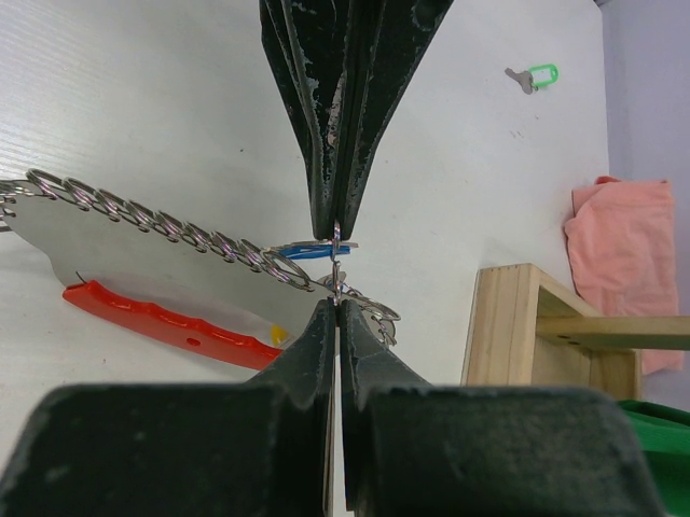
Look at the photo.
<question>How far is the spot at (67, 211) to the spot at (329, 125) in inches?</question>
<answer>Roughly 3.6 inches.</answer>
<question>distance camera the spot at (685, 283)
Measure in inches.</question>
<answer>Roughly 20.5 inches.</answer>
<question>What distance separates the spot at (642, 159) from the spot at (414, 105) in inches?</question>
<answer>Roughly 17.2 inches.</answer>
